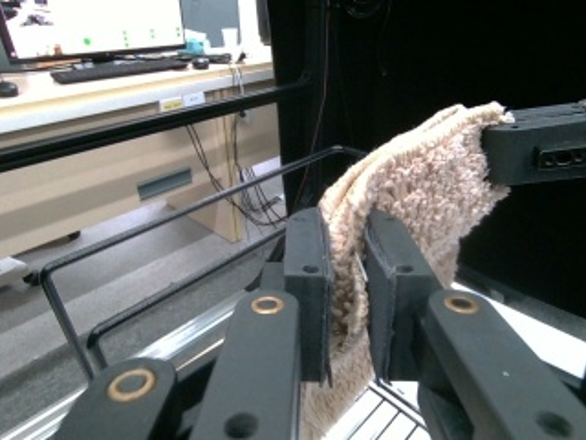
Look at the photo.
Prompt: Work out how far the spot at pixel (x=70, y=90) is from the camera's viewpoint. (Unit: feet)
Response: 3.8

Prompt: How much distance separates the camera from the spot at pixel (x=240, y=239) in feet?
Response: 5.9

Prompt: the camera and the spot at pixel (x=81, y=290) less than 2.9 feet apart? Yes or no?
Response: no

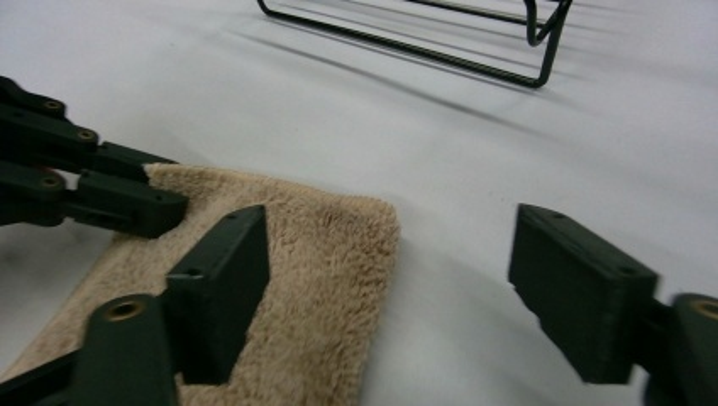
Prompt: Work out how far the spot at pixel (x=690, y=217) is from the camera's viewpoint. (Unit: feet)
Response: 0.4

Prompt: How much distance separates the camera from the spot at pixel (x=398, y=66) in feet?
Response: 0.7

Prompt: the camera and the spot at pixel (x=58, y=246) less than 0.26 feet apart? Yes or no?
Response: no

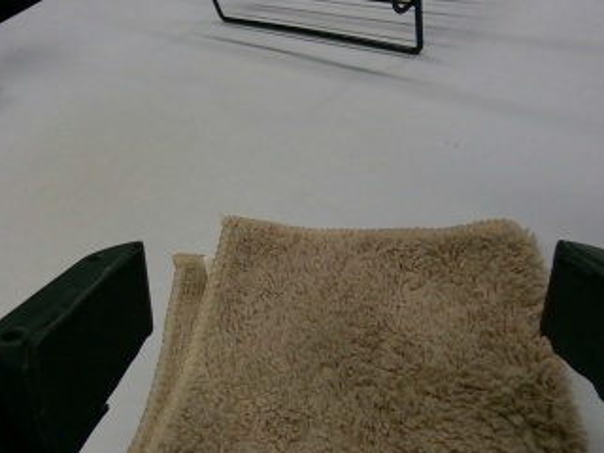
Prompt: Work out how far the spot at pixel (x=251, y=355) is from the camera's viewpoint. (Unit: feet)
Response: 0.4

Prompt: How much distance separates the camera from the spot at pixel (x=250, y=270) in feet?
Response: 0.5

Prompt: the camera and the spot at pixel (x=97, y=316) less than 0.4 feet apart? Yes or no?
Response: yes

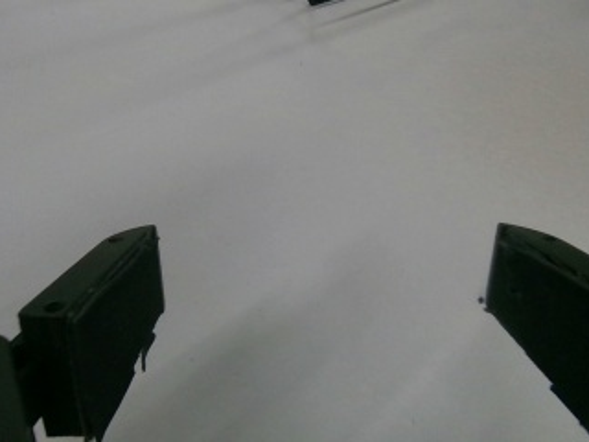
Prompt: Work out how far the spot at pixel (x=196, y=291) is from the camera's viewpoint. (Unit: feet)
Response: 0.5

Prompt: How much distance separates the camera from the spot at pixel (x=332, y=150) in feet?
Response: 0.6

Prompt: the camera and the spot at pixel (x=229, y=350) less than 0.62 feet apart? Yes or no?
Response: yes

